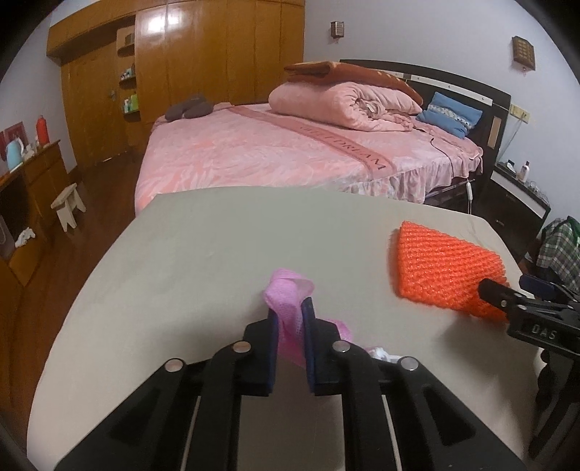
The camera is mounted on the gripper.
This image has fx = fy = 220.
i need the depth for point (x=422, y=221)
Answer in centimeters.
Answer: About 25.0 centimeters.
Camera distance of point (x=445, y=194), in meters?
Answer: I'd estimate 0.879 meters.
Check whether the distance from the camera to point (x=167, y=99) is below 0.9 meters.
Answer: no
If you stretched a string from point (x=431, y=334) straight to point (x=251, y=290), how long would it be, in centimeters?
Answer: They're about 15.0 centimeters apart.
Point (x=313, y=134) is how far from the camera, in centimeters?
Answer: It's about 72.9 centimeters away.
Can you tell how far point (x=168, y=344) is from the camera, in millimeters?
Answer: Point (x=168, y=344) sits about 131 millimeters away.
